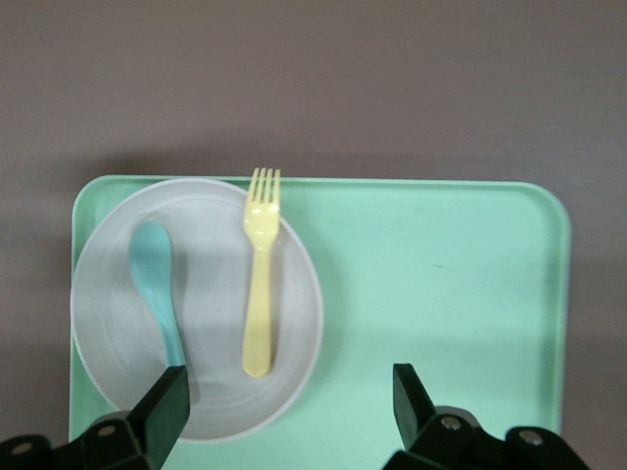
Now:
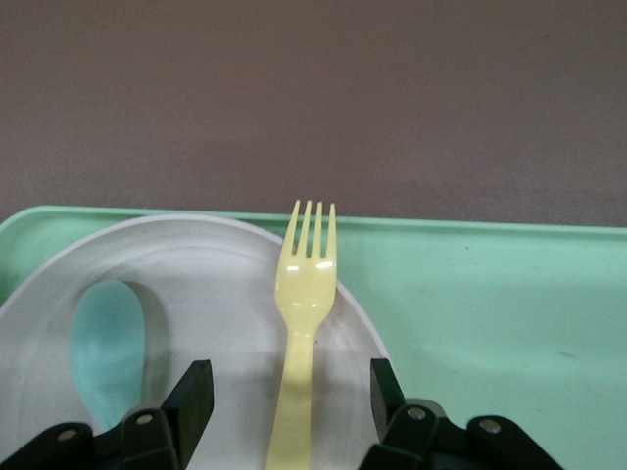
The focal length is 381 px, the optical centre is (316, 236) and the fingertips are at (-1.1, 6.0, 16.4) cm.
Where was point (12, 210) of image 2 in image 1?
[89, 178]
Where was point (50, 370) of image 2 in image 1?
[118, 276]
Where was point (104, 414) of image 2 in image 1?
[152, 300]
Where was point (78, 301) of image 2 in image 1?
[131, 233]
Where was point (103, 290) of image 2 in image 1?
[145, 227]
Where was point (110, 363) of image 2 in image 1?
[152, 271]
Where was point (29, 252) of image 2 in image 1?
[101, 204]
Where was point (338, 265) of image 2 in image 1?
[282, 207]
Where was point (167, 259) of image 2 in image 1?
[182, 207]
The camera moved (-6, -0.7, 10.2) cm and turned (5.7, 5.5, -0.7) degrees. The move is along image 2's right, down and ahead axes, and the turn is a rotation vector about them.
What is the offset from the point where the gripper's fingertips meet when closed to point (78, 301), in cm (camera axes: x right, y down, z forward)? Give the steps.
Same point in image 1: (131, 233)
Lens distortion: small
Without the rotation = (131, 233) rotated by (-5.7, -5.5, 0.7) degrees = (82, 269)
Shift in y = 269 - 301 = -32 px
Pixels from centre = 269 - 236 = 33 px
Depth = (focal length * move down - pixels from centre * move ahead) / shift = (381 * (-0.7) - 33 * 10.2) / (-32) = (-266.7 - 336.6) / (-32) = -603.3 / (-32) = 18.9 cm
Right of the camera = (x - centre x) * depth / focal length = (78 - 316) * 18.9 / 381 = -11.8 cm
Down from the camera = (y - centre y) * depth / focal length = (301 - 236) * 18.9 / 381 = 3.2 cm
From the fingertips = (right, down, depth) - fingertips = (-11.8, 3.2, 18.9) - (-1.1, 6.0, 16.4) = (-10.7, -2.8, 2.5) cm
Would closing now pinch that exact spot? no
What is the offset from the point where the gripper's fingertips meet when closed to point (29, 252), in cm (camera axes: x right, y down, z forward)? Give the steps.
Same point in image 1: (101, 204)
Lens distortion: small
Without the rotation = (101, 204) rotated by (-5.7, -5.5, 0.7) degrees = (51, 238)
Shift in x = 51 - 29 = 22 px
Pixels from centre = 51 - 316 = -265 px
Depth = (focal length * move right - pixels from centre * move ahead) / shift = (381 * (-6) - (-265) * 10.2) / 22 = (-2286 - (-2703)) / 22 = 417 / 22 = 19.0 cm
Right of the camera ≈ -14.5 cm
Down from the camera ≈ 0.8 cm
From the fingertips = (right, down, depth) - fingertips = (-14.5, 0.8, 19.0) - (-1.1, 6.0, 16.4) = (-13.4, -5.2, 2.6) cm
Would closing now pinch that exact spot? no
